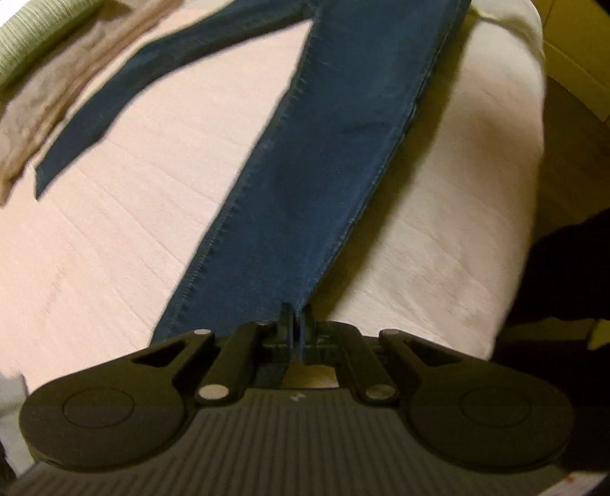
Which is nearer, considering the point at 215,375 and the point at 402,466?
the point at 402,466

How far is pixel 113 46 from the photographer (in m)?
0.420

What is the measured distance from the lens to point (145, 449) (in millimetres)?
40

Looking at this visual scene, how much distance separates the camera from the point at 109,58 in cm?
42.0

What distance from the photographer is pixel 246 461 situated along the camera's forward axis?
0.140 ft

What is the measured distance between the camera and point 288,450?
46 millimetres

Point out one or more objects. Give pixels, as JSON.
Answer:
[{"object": "pale bed", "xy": [114, 248]}]

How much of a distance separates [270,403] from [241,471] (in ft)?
0.072

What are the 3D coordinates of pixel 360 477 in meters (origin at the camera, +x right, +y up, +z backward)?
(0.010, -0.040, -0.039)

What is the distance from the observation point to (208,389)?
64 millimetres

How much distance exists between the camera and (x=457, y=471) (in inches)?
1.39

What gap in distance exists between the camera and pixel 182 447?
0.142 feet

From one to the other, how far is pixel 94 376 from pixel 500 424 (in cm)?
10.5

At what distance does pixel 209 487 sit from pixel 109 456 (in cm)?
2.1

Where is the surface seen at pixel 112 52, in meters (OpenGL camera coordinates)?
(-0.455, 0.477, -0.421)

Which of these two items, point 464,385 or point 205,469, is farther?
point 464,385
